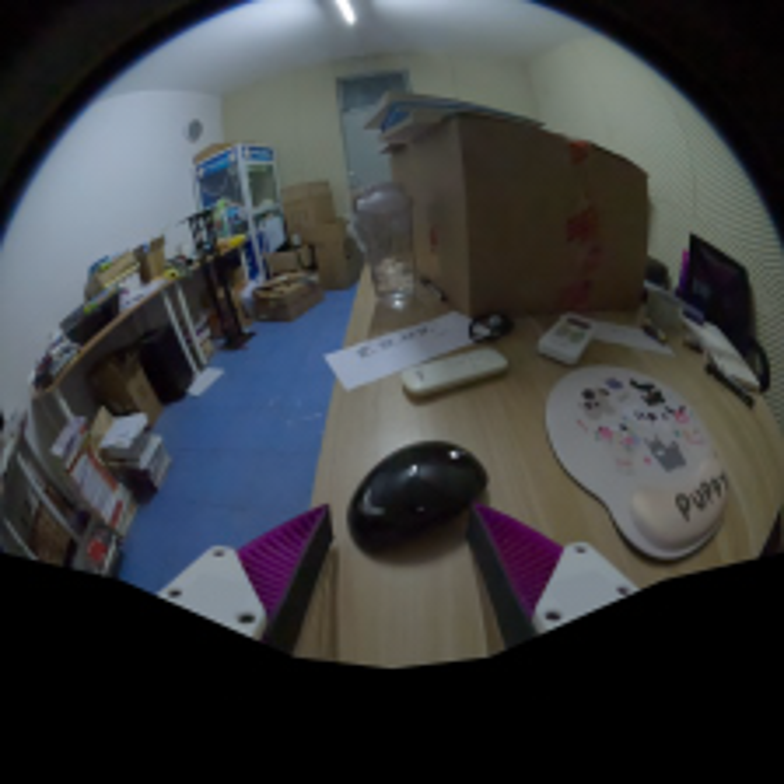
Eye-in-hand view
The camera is one hundred ninety-seven millimetres above the tabletop.
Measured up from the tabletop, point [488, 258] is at ninety-nine millimetres.
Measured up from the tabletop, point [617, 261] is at one hundred two millimetres.
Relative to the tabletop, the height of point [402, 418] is zero millimetres.
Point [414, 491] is thirty millimetres above the tabletop.
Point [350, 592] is zero millimetres above the tabletop.
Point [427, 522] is seventeen millimetres above the tabletop.
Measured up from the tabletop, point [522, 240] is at one hundred twenty-seven millimetres.
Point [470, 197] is one hundred eighty-eight millimetres above the tabletop.
